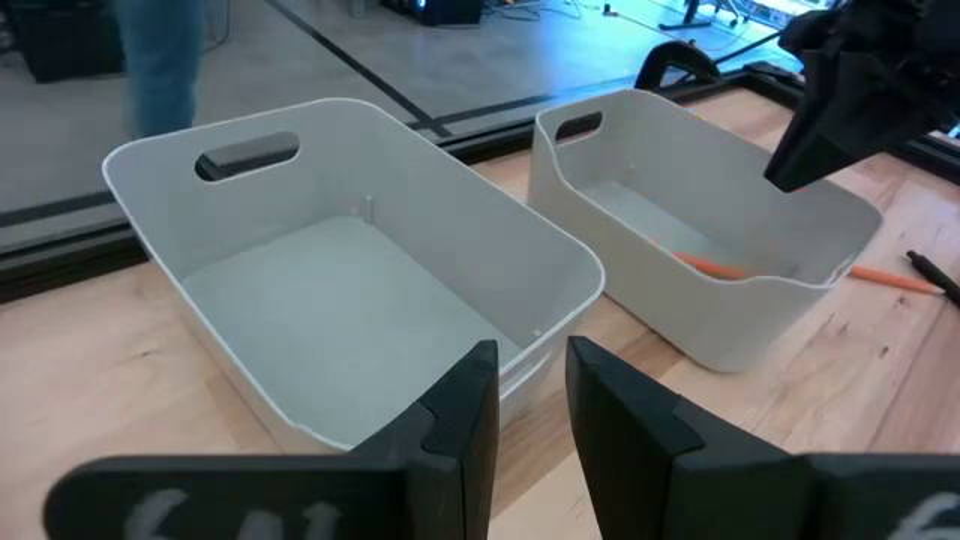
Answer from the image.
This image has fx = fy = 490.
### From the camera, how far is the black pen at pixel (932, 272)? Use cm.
Looks like 39.5 centimeters.

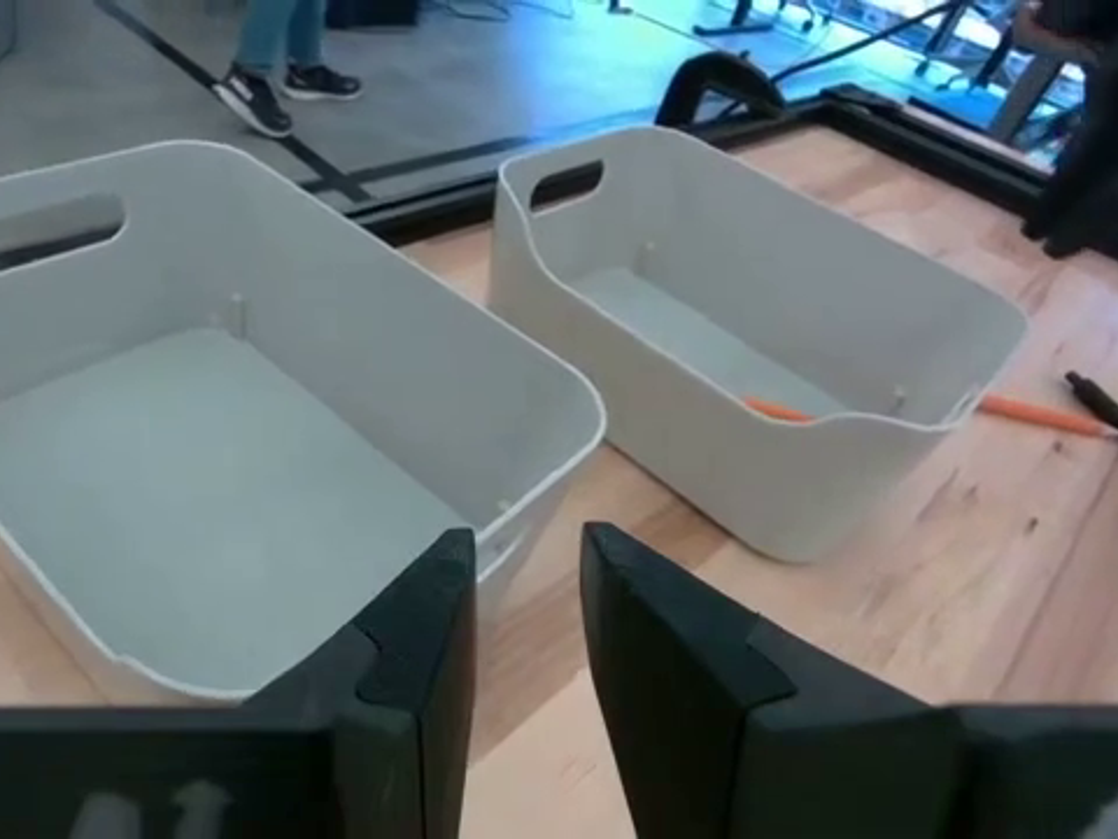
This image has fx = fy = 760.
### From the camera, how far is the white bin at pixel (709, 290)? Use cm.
Looks like 38.8 centimeters.

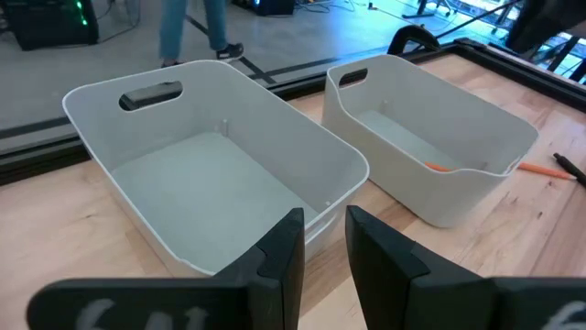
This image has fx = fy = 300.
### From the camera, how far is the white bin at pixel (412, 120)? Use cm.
Looks like 38.2 centimeters.

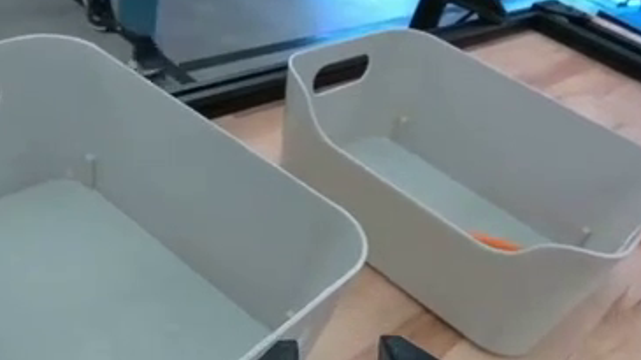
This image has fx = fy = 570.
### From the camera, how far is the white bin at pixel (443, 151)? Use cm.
Looks like 39.2 centimeters.

